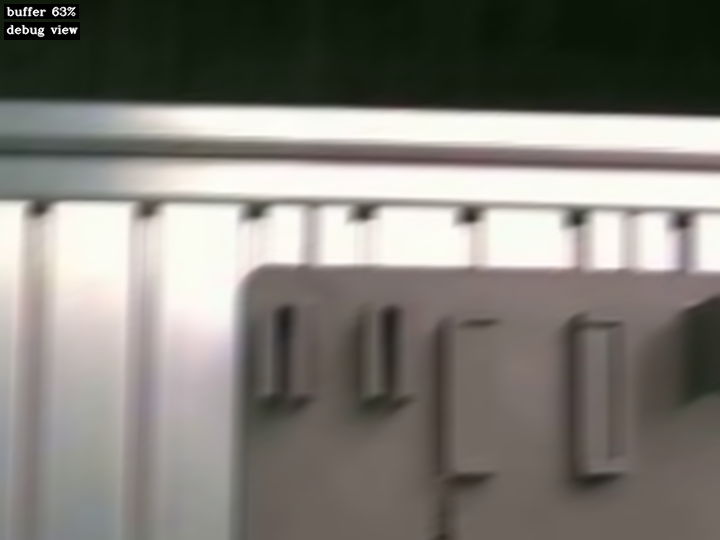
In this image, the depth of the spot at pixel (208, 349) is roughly 15.4 inches.
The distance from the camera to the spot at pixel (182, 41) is 49.7 inches.
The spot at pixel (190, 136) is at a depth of 16.0 inches.
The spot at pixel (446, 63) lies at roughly 50.0 inches from the camera.
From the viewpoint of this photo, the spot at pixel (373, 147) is 16.0 inches away.
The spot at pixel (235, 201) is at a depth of 15.9 inches.
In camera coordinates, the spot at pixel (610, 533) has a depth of 14.7 inches.
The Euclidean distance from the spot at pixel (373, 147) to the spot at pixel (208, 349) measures 3.8 inches.
